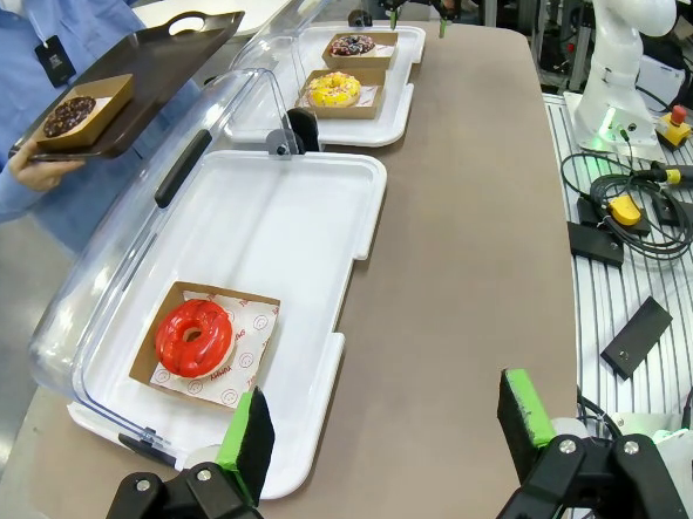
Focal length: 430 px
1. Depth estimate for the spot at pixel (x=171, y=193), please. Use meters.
Looks like 0.330 meters.
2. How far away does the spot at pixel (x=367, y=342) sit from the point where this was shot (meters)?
About 0.448 meters from the camera.
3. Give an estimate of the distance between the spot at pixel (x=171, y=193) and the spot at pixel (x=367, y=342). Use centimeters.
The distance is about 25.0 centimeters.
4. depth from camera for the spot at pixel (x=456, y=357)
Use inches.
That's 16.8 inches.
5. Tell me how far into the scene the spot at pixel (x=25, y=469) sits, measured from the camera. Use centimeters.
112.7 centimeters from the camera.
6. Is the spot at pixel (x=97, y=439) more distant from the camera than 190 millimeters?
yes
